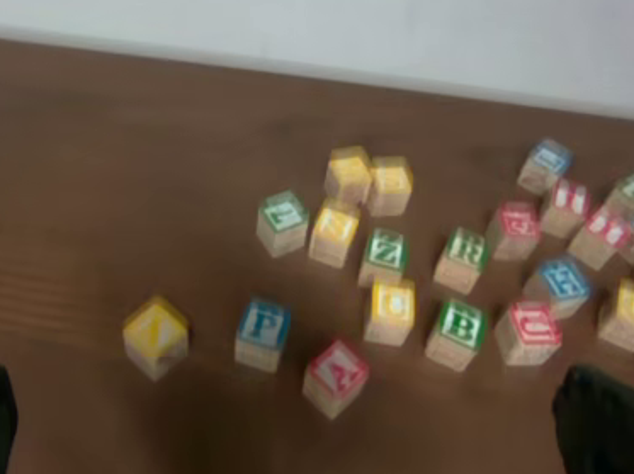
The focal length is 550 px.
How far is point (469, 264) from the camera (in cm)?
41.7
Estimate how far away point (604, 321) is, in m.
0.414
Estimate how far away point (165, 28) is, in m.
0.591
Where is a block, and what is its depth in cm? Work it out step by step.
Pixel: (153, 330)
Opposite edges: (131, 359), (181, 316)
Apparent size = √((181 - 131)² + (359 - 316)²) = 66 px
Physical size ≈ 4.3 cm
Depth = focal length × physical size / apparent size = 550 × 4.3 / 66 = 35.8 cm
